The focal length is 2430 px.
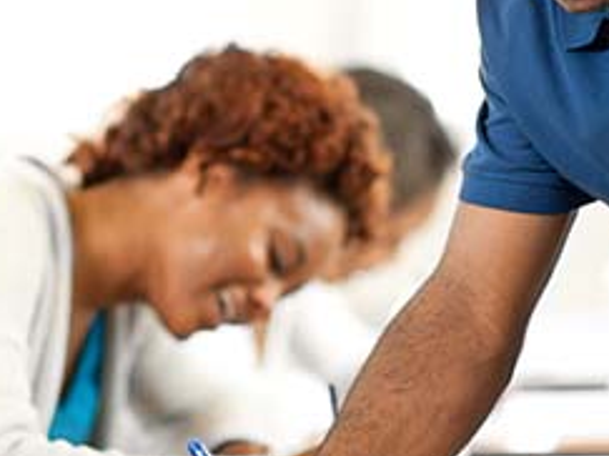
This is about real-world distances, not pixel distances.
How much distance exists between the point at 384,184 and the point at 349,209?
0.27 ft

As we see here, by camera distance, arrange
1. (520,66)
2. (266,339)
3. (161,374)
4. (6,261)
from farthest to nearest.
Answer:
(266,339)
(161,374)
(6,261)
(520,66)

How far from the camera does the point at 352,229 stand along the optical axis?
11.2 ft

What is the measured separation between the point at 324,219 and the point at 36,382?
1.60 ft

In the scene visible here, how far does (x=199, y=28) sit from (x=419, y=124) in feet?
7.11

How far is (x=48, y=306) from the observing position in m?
3.07

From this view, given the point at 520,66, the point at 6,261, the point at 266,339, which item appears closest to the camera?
the point at 520,66

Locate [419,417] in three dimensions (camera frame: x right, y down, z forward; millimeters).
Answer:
(101, 166, 2143)

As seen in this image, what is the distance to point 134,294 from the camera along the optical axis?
130 inches

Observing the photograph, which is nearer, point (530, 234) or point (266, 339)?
point (530, 234)

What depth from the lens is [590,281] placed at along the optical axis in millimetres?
6069

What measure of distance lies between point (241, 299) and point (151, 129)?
0.87 ft

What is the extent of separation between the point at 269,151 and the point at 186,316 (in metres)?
0.25

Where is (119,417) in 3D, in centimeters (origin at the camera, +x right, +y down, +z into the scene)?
(-26, 26, 339)

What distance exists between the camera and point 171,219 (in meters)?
3.27

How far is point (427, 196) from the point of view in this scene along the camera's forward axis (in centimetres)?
455

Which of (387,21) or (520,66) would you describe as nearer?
(520,66)

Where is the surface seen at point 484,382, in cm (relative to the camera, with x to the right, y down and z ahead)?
(16, 14, 219)

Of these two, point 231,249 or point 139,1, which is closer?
point 231,249

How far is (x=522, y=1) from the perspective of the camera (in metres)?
2.10

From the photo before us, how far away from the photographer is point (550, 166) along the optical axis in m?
2.17

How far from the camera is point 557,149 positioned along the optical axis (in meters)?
2.11

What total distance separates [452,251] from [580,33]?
289 millimetres
